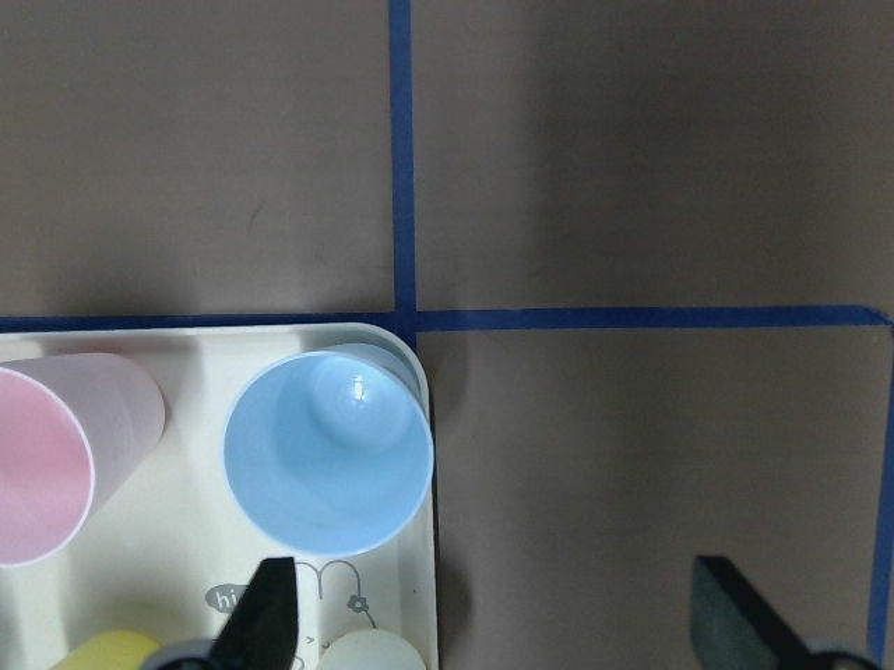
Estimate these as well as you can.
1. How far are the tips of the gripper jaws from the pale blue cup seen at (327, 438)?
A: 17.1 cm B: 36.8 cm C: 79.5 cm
A
